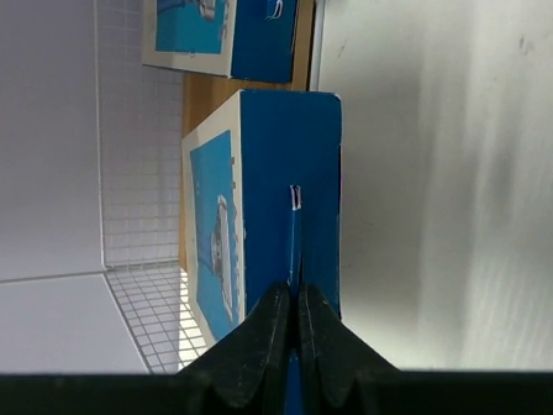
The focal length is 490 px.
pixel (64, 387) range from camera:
3 cm.
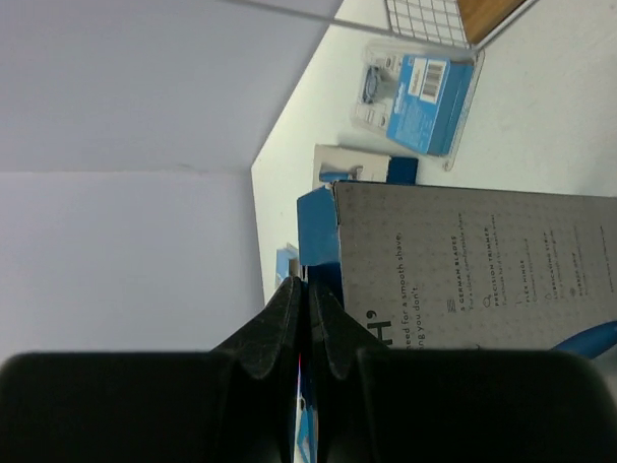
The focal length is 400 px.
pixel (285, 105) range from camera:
78 cm.
